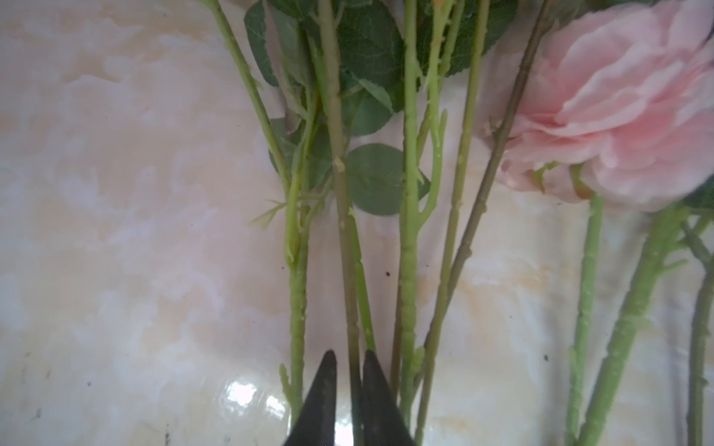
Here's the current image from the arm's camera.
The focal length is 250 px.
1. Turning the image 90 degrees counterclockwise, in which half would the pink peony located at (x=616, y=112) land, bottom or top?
top
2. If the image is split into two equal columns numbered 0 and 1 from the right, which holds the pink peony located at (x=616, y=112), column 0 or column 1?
column 0
